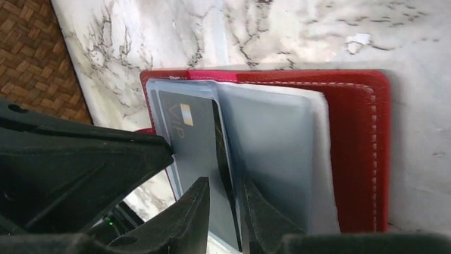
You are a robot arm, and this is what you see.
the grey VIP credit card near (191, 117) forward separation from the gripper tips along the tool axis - 1 inch.
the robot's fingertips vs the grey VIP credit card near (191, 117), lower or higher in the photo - Lower.
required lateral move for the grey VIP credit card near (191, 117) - Left.
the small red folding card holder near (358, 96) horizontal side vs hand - Right.
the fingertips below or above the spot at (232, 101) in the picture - Below.
